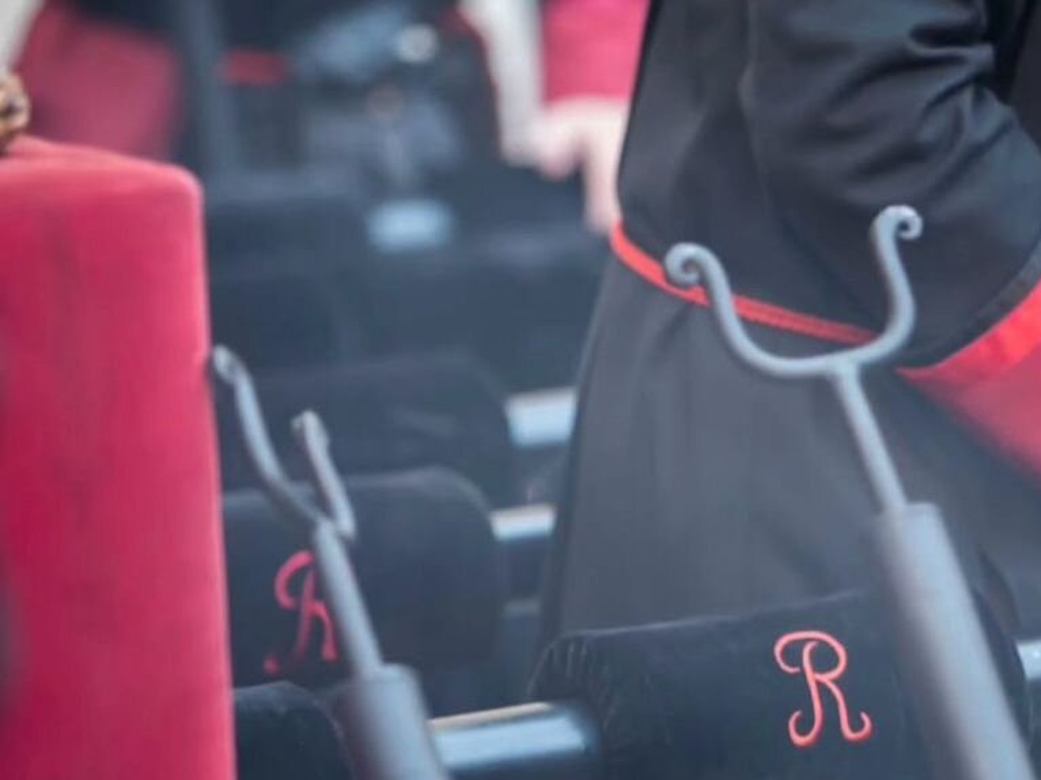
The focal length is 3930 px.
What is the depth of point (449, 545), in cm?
300.7
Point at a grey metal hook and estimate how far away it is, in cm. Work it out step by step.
Pixel: (826, 362)
Edge pixels: (677, 245), (905, 499)
Apparent size = sqrt((905 - 677)^2 + (499 - 245)^2) = 341 px
Actual size ≈ 21.4 cm
Depth = focal length * actual size / apparent size = 3930 * 21.4 / 341 = 246.6 cm
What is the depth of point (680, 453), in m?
2.813
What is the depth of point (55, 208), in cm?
216.8
